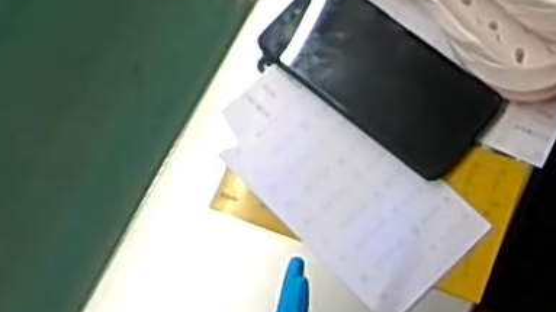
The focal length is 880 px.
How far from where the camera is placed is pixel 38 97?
681 millimetres

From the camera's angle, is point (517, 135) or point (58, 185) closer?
point (517, 135)

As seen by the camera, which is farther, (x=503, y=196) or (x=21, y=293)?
(x=21, y=293)

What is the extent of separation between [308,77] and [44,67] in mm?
208

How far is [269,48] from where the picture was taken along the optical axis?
633 mm

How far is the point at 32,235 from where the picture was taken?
63.8 centimetres

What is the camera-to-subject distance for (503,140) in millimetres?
582

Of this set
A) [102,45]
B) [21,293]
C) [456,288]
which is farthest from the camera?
[102,45]

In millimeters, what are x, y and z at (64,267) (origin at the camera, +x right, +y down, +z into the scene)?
(-144, 77, 621)

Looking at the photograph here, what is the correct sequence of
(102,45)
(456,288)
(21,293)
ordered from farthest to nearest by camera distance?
1. (102,45)
2. (21,293)
3. (456,288)

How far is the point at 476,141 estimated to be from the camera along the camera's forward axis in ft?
1.918

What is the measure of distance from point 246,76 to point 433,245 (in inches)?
7.15

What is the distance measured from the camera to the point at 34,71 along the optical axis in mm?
691

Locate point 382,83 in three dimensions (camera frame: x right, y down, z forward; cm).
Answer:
(7.3, -5.0, 60.8)

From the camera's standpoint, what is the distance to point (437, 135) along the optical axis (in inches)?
23.18

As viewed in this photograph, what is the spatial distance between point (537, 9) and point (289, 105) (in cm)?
18.1

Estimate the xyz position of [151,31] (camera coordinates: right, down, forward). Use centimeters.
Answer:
(-9.4, -9.4, 69.4)

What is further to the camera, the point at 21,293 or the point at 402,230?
the point at 21,293

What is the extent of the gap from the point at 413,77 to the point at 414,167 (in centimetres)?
6.6

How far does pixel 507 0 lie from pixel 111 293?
1.051 feet

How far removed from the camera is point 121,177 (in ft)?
2.075

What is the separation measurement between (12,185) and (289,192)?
8.09 inches

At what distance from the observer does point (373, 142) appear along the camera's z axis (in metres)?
0.596
